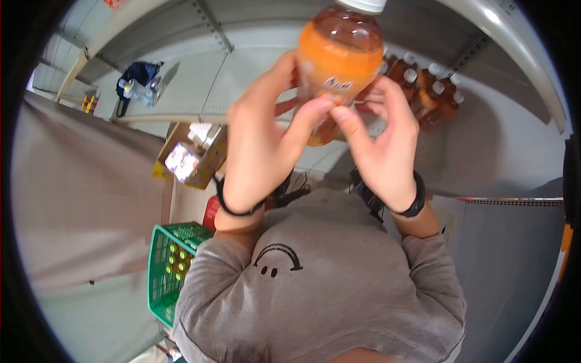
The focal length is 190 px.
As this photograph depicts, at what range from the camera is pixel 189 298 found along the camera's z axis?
14.6 cm

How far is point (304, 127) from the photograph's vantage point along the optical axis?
5.60 inches

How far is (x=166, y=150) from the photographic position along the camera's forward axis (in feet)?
2.416

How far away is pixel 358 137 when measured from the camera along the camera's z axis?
0.491ft

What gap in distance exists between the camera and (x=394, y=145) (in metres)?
0.134

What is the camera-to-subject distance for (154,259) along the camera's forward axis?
0.639m

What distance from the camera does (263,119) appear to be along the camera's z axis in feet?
0.397

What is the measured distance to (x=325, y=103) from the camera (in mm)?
138

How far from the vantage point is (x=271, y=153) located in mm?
134
